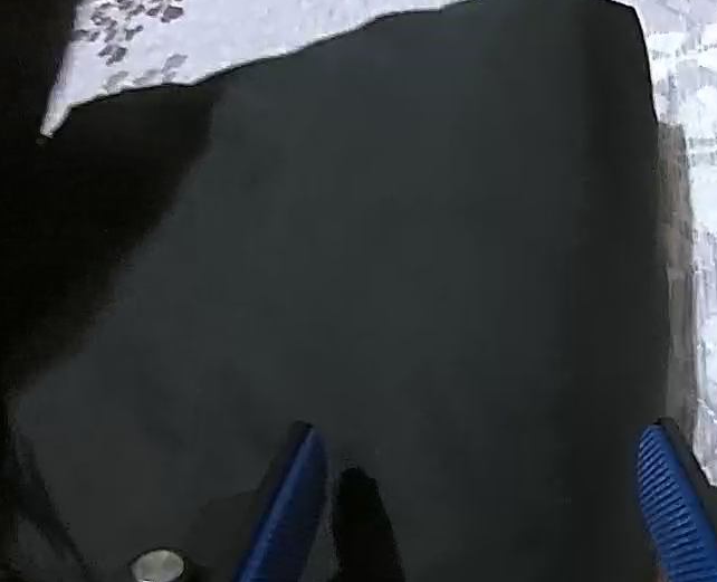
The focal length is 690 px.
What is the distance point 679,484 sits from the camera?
93mm

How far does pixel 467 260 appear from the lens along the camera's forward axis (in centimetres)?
15.5

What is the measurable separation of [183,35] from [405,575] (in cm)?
46.5

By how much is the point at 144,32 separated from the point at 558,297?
498 mm

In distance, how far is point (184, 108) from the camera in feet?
0.730

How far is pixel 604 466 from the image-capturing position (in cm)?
12.8

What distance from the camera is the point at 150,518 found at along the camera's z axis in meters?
0.156

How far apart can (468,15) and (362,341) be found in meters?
0.111

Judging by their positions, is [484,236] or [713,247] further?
[713,247]

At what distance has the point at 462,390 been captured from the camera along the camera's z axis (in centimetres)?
14.1

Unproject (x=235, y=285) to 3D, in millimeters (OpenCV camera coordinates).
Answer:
(-32, -1, 178)

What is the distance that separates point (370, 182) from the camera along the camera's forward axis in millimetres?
178

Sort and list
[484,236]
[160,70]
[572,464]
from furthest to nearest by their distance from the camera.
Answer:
[160,70] > [484,236] > [572,464]

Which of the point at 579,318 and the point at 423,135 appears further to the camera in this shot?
the point at 423,135

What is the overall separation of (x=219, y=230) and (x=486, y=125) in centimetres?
7.8

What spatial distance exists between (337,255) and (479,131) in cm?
4.8

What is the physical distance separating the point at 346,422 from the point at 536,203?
6.7cm

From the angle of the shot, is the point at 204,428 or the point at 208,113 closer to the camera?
the point at 204,428

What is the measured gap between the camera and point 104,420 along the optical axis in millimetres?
174

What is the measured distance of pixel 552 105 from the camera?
0.559 feet

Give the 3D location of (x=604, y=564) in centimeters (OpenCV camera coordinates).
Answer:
(4.5, 5.3, 11.8)

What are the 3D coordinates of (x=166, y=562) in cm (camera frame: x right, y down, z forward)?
(-2.5, 3.4, 8.1)

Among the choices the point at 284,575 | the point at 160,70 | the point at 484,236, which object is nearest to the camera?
the point at 284,575
